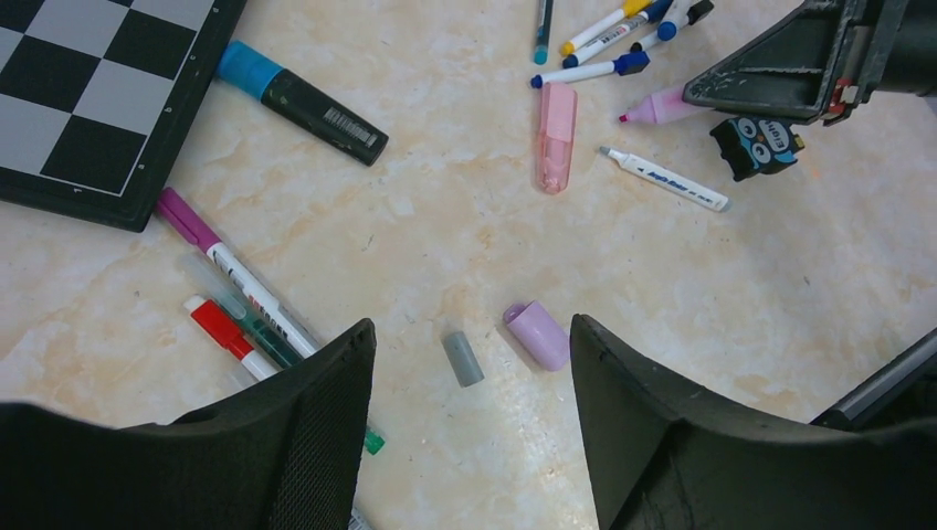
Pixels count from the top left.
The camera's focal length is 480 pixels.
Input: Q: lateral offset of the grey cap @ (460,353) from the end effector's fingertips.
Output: 0.4in left.
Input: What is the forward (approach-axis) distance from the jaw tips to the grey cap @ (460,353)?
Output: About 2.2in.
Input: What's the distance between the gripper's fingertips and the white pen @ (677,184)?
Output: About 10.4in.
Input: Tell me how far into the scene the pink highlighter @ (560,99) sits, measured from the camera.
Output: About 13.3in.
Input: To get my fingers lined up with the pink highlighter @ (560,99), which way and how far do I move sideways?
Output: 2.3in right.
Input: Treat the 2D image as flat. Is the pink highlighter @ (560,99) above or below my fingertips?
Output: Above.
